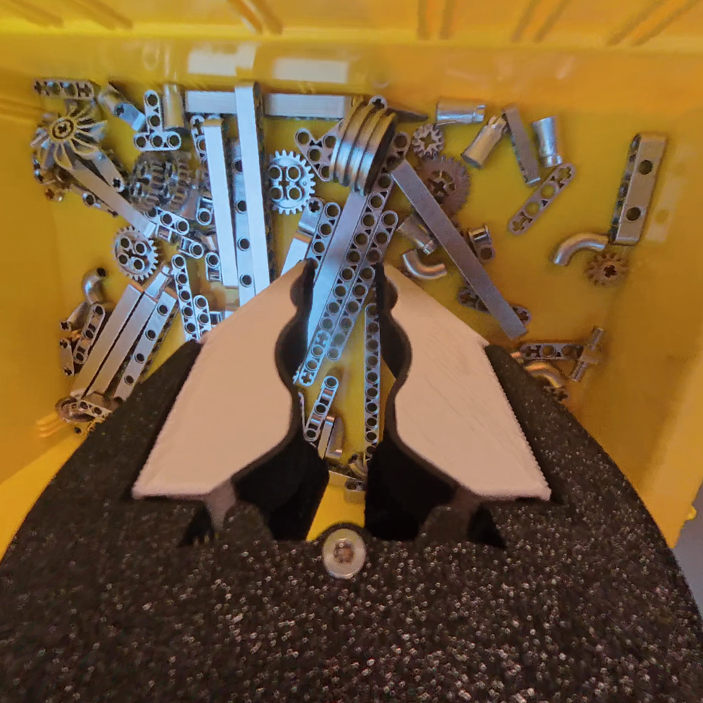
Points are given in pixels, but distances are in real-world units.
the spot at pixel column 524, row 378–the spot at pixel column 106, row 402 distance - 8.3 in
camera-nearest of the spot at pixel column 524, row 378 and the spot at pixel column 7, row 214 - the spot at pixel column 524, row 378
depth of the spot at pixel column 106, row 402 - 8.3 in
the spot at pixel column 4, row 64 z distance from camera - 5.6 in
